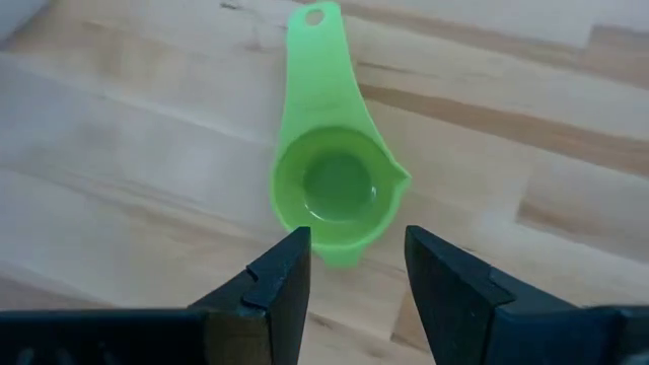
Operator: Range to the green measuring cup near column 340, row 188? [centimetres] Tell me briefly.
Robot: Its depth is about 19.7 centimeters.
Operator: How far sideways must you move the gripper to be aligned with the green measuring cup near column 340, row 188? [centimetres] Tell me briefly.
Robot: Should be 0.5 centimeters to the left.
